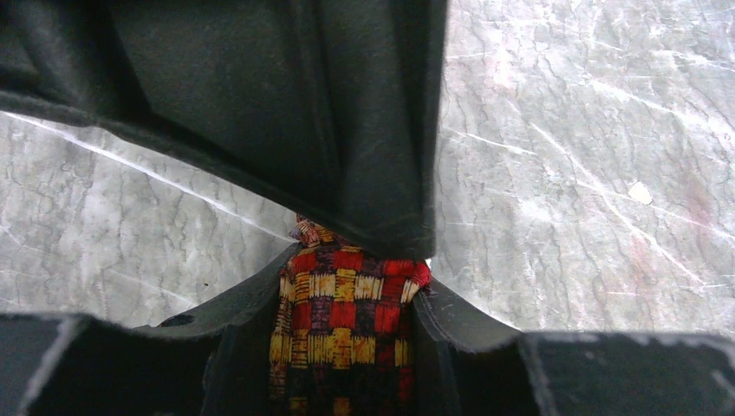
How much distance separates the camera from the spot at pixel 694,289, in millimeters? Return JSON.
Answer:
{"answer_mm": 154}
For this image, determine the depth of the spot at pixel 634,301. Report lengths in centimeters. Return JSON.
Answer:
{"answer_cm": 15.2}
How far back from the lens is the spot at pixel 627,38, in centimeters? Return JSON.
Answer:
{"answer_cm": 18.8}
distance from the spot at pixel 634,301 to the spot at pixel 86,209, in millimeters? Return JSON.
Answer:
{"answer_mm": 234}
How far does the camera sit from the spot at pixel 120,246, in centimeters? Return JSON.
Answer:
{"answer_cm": 15.5}
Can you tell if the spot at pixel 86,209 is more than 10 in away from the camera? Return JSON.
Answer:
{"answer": false}
